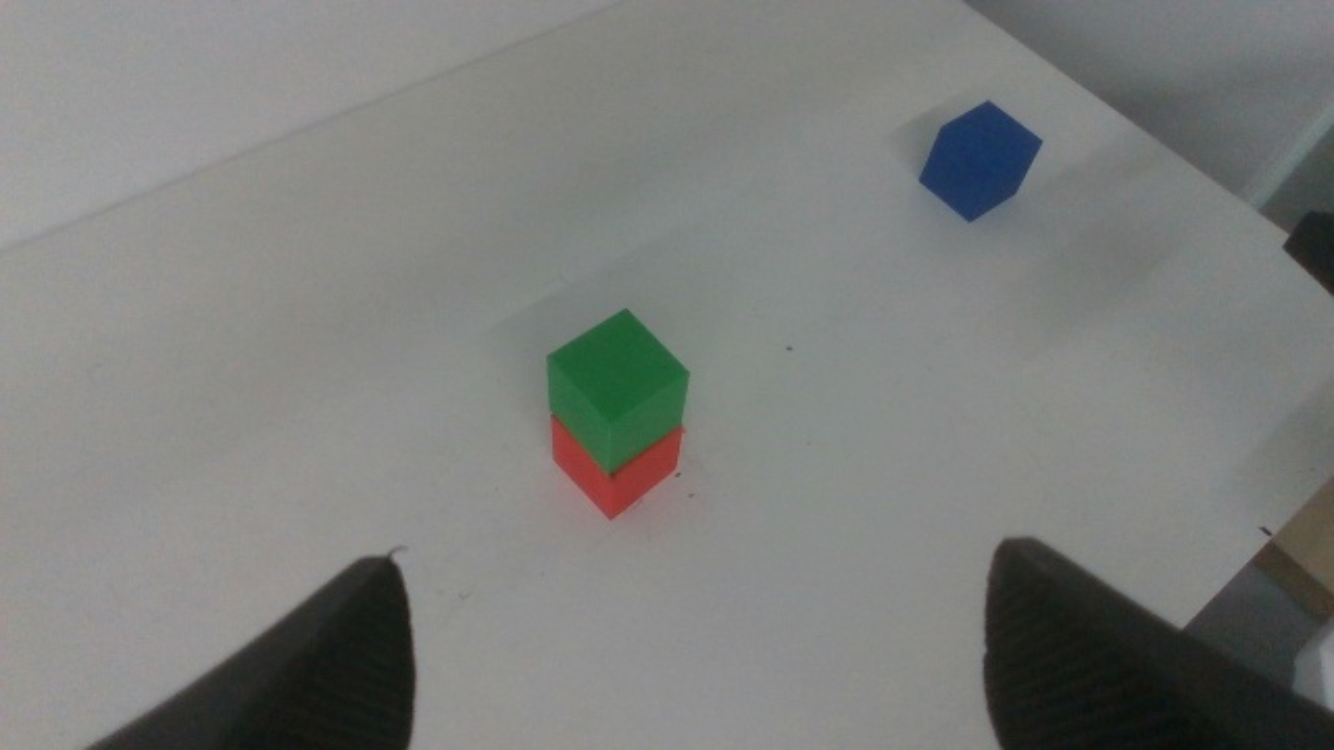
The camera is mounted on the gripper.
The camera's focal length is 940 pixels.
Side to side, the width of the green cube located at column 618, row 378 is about 6.4 centimeters.
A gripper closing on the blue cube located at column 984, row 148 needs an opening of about 6.7 centimeters.
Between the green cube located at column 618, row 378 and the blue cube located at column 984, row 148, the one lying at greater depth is the blue cube.
